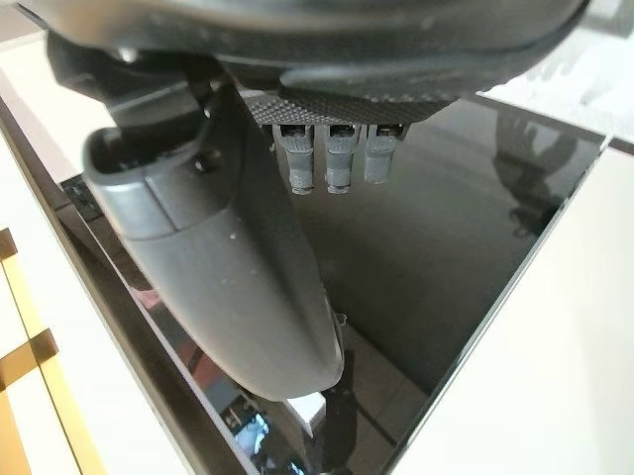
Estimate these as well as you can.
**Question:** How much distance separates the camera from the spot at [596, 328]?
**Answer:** In camera coordinates, the spot at [596, 328] has a depth of 13 in.

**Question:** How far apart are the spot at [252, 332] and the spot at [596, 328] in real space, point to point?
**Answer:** The real-world distance between the spot at [252, 332] and the spot at [596, 328] is approximately 16 in.

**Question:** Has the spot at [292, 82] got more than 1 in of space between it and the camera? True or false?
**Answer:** True

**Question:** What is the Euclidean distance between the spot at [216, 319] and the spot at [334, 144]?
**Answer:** The Euclidean distance from the spot at [216, 319] to the spot at [334, 144] measures 5 in.

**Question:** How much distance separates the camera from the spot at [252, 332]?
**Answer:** In camera coordinates, the spot at [252, 332] has a depth of 3 in.

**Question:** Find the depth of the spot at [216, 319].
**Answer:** The distance from the camera to the spot at [216, 319] comes out to 3 in.

